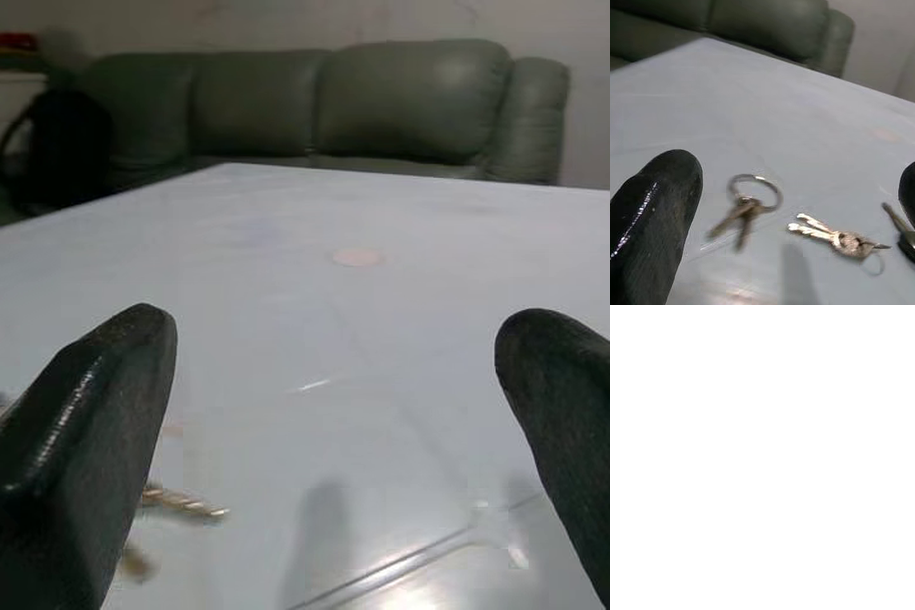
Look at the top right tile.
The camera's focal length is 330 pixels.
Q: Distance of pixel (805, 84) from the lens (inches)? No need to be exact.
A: 28
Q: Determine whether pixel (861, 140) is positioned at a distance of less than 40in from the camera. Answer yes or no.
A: Yes
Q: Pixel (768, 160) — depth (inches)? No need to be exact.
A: 12
